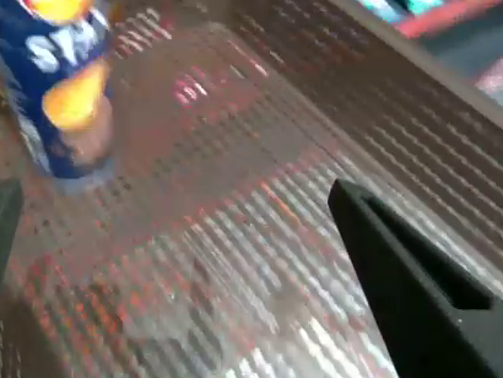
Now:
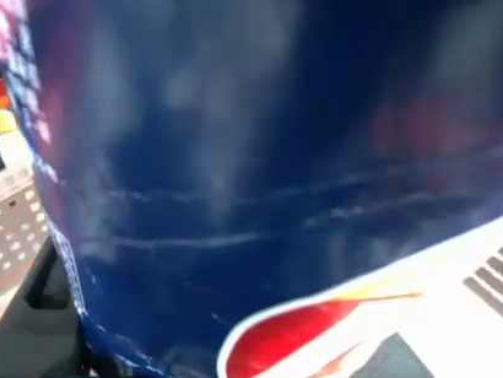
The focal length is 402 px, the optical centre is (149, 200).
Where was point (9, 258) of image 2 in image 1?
out of view
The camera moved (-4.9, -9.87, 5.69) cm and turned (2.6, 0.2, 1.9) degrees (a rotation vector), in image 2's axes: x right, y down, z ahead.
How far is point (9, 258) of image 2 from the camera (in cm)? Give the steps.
Match in image 1: out of view, so can't triangulate
Estimated depth ~ 25.9 cm
